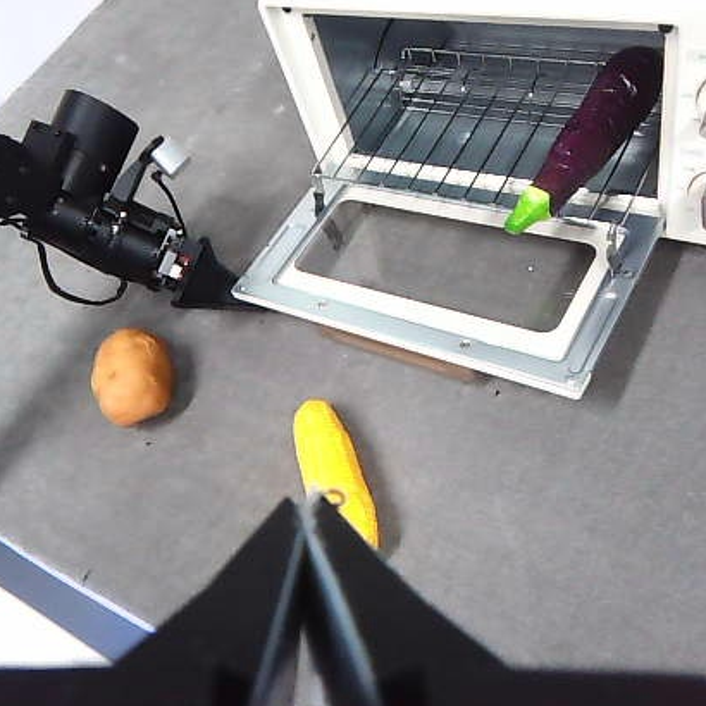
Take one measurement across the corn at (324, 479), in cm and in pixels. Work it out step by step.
Real size ~ 3.8 cm
Edge pixels: (304, 487), (358, 468)
Apparent size = sqrt((358 - 304)**2 + (487 - 468)**2) = 57 px
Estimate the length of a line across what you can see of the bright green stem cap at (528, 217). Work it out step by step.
Real size ~ 3.1 cm
Edge pixels: (520, 233), (543, 192)
Apparent size = sqrt((543 - 520)**2 + (233 - 192)**2) = 47 px
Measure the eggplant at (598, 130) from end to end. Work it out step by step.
Real size ~ 14.1 cm
Edge pixels: (538, 221), (653, 49)
Apparent size = sqrt((653 - 538)**2 + (221 - 49)**2) = 207 px
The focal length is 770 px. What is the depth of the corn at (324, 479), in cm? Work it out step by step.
Depth = focal length * real size / apparent size = 770 * 3.8 / 57 = 51.3 cm
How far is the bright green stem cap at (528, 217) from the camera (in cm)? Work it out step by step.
Depth = focal length * real size / apparent size = 770 * 3.1 / 47 = 50.8 cm
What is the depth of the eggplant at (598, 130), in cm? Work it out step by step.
Depth = focal length * real size / apparent size = 770 * 14.1 / 207 = 52.4 cm
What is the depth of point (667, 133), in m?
0.487
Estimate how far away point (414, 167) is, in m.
0.658
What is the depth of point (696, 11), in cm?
41.9
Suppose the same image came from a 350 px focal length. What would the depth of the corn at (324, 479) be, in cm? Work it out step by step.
Depth = focal length * real size / apparent size = 350 * 3.8 / 57 = 23.3 cm
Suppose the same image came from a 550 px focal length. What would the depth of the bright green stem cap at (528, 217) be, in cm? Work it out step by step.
Depth = focal length * real size / apparent size = 550 * 3.1 / 47 = 36.3 cm
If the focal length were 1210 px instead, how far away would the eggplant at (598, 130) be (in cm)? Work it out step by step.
Depth = focal length * real size / apparent size = 1210 * 14.1 / 207 = 82.4 cm
